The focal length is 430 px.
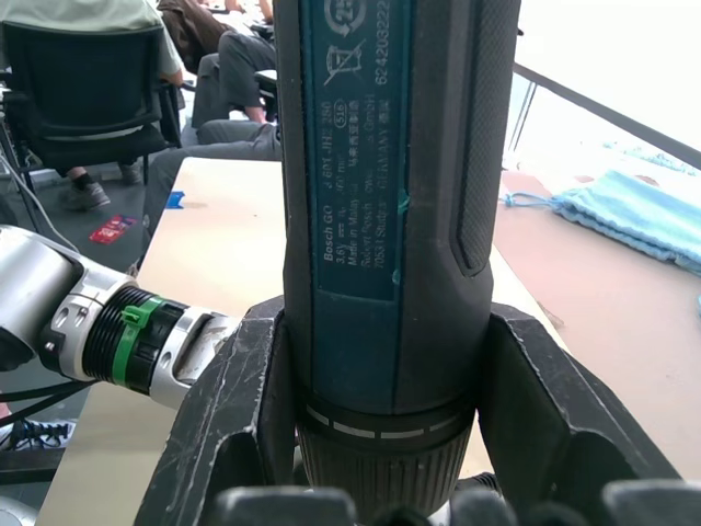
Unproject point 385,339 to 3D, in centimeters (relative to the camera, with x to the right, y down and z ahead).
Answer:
(0.5, 1.3, 6.8)

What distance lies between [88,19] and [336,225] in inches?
53.42

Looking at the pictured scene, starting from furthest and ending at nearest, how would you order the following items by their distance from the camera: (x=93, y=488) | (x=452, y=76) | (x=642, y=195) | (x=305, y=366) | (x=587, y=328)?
(x=642, y=195) → (x=587, y=328) → (x=93, y=488) → (x=305, y=366) → (x=452, y=76)

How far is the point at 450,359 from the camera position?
72 mm

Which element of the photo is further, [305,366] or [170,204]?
[170,204]

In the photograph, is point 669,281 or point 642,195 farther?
point 642,195

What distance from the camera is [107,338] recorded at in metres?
0.224

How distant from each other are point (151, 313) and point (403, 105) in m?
0.216

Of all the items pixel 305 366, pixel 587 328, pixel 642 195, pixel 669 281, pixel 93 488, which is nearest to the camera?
pixel 305 366

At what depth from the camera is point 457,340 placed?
71mm

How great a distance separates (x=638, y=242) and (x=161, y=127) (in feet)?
4.855

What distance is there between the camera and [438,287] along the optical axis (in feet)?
0.214

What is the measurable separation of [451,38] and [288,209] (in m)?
0.033

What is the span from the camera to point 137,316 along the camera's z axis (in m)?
0.223

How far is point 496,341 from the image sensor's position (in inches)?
3.02

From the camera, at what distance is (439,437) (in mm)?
78

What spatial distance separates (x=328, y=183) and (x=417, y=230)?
15mm

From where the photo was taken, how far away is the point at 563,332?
1.305 ft

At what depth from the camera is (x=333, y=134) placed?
0.197 feet

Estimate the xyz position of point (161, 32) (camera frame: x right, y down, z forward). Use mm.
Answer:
(-539, -643, 1214)

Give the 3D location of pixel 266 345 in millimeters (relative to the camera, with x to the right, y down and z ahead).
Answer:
(-14, 14, 71)

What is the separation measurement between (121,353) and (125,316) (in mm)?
20

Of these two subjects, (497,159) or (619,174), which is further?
(619,174)
